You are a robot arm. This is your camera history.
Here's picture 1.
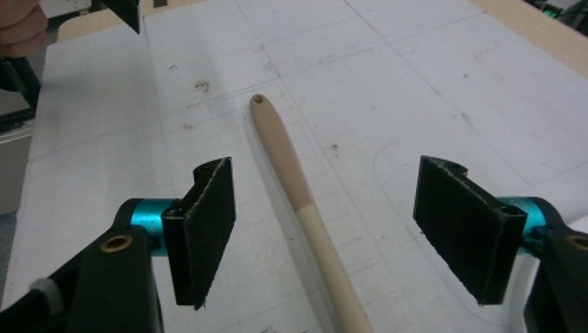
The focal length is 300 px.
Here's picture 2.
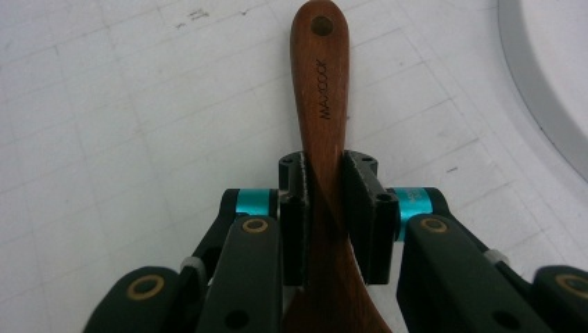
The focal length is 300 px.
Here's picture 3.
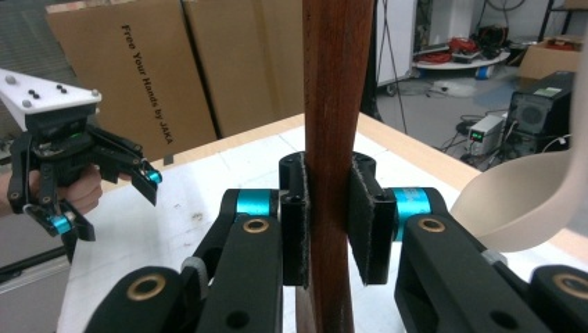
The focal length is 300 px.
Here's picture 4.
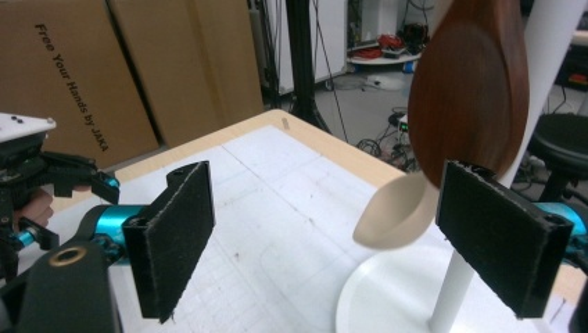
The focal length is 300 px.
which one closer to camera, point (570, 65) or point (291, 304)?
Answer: Point (291, 304), it seems.
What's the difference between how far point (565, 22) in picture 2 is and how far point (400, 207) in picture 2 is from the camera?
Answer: Roughly 4.7 cm farther from the camera.
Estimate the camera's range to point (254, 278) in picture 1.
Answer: Maybe 19.9 cm.
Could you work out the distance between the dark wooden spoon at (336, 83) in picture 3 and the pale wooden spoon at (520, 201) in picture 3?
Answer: They're about 18.7 cm apart.
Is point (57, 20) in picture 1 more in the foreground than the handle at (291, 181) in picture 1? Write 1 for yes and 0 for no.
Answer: 0
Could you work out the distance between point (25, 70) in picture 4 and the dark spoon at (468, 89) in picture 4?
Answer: The distance is about 194.2 cm.
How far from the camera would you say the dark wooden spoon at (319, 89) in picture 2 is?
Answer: Somewhere near 9.8 cm.
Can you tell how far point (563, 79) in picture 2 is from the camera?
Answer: Looks like 11.1 cm.
